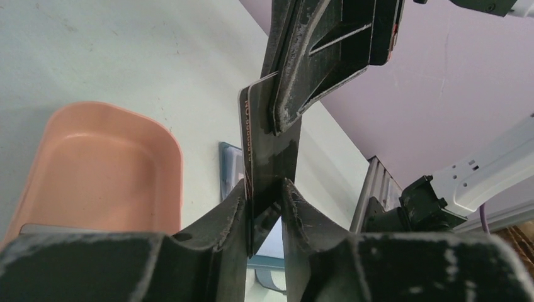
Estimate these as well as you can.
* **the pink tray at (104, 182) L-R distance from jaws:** left 5.4 inches
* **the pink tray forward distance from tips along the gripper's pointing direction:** 1.8 inches
